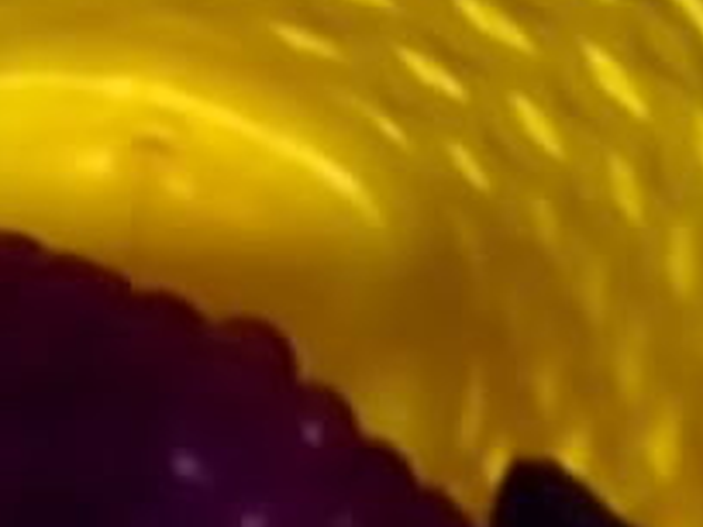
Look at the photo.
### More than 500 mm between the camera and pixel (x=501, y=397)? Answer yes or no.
No.

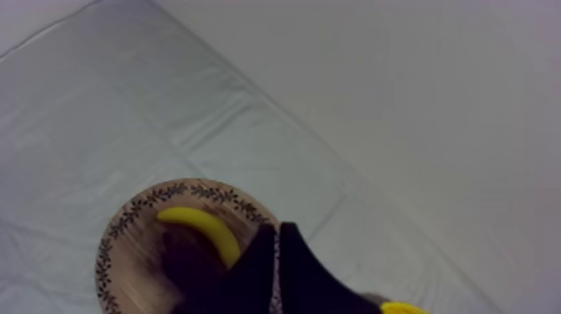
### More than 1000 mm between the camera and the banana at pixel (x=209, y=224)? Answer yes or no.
No.

